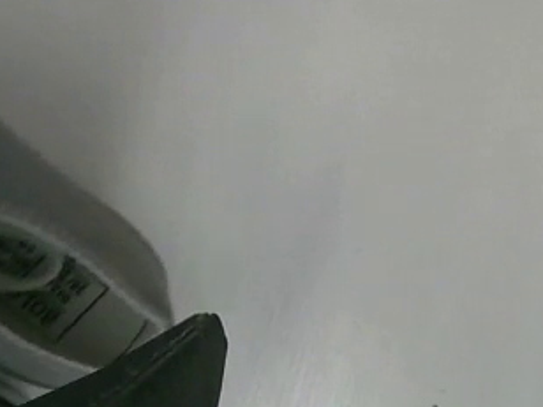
Point (55,222) is how far from the camera? Use millimeters. Roughly is fine. Return JSON.
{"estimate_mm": 220}
how far away is point (385,94) from the camera in this shot
Use millimeters. Roughly is fine. Return JSON.
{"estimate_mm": 326}
Find the distance between point (344,155) and the camera. Use millimeters. Roughly is fine. Return JSON.
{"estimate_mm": 317}
From this vantage point, how far off is point (357,207)? Use millimeters. Roughly is fine. Return JSON.
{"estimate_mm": 317}
From where the camera stands, is point (312,254) or point (101,217) closer? Return JSON.
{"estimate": "point (101,217)"}
Find the distance between point (423,177) and the camera. Use millimeters. Roughly is fine. Return JSON.
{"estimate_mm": 330}
What is the Euclidean distance between point (357,207) and point (385,94)? Use millimeters. Roughly is fine. Return JSON.
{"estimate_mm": 56}
Let me check the distance from point (312,254) to point (423,177). Use millimeters. Roughly is fine. Return JSON.
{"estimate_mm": 69}
